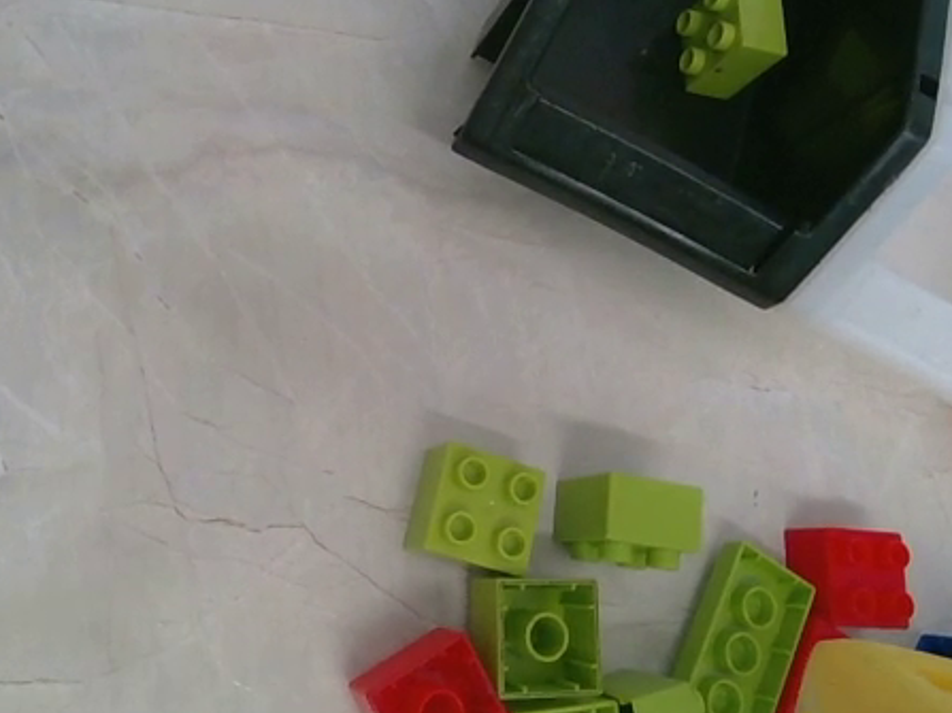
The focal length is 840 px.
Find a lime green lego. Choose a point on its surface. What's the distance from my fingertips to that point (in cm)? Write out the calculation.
Where the fingertips would meet: pixel (380, 689), depth ≈ 9.3 cm
Lime green lego: pixel (737, 648), depth ≈ 26.5 cm
Forward = object depth − fingertip depth = 26.5 − 9.3 = 17.2 cm
Right of the fingertips ≈ 11.5 cm
Down from the fingertips ≈ 5.3 cm
Distance = √(forward² + right² + down²) = √(17.2² + 11.5² + 5.3²) = 21.4 cm
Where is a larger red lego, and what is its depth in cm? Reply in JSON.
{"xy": [435, 711], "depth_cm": 22.1}
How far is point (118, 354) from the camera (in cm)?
23.6
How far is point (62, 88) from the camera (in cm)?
24.8
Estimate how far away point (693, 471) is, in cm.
28.3
